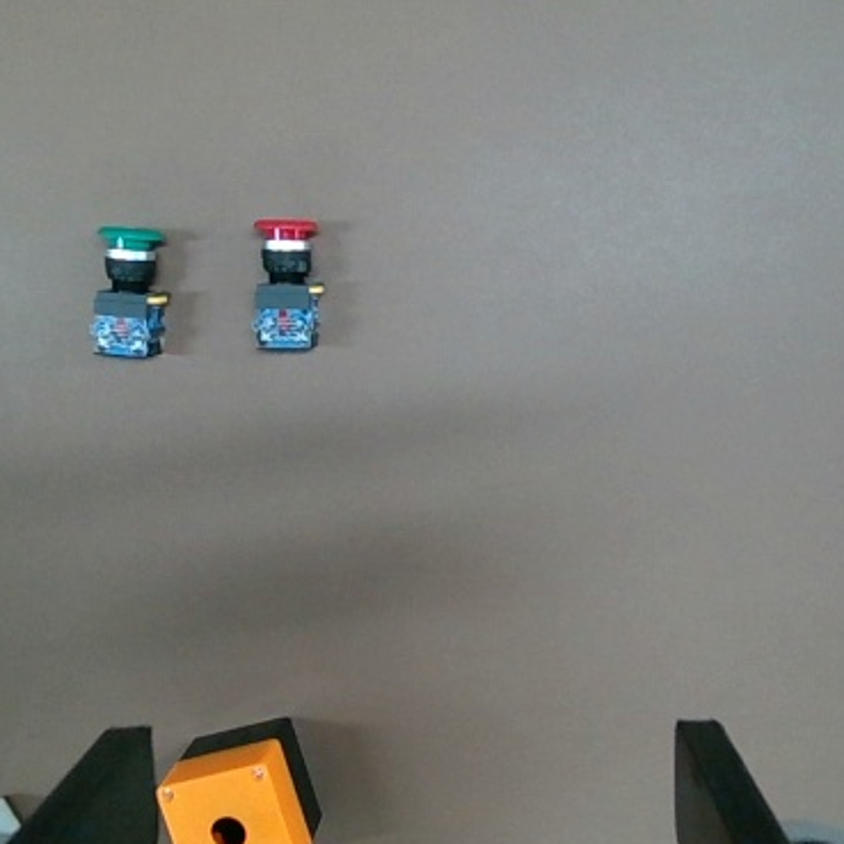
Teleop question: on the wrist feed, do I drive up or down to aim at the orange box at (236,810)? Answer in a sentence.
The answer is down.
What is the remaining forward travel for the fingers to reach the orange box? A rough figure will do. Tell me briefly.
Still 14 inches.
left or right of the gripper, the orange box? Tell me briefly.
Left.
